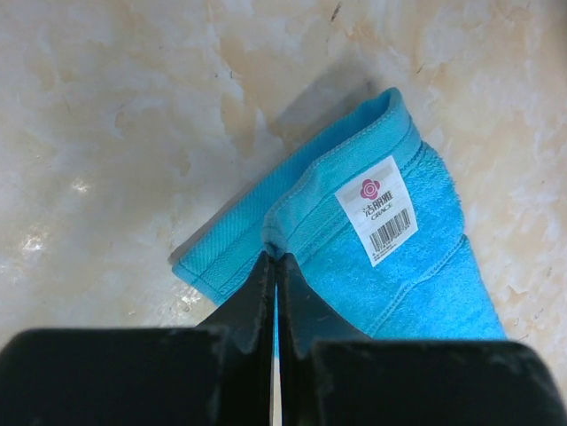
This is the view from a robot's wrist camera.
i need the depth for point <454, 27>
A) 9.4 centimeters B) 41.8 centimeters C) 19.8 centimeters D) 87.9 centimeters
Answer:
C) 19.8 centimeters
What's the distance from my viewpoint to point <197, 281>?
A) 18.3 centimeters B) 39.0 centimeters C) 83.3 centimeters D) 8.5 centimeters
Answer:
A) 18.3 centimeters
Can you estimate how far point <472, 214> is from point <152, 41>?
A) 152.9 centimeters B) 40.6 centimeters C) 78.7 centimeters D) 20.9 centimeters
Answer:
D) 20.9 centimeters
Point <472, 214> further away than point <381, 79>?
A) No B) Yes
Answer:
B) Yes
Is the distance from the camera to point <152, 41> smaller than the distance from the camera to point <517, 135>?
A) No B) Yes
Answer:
B) Yes
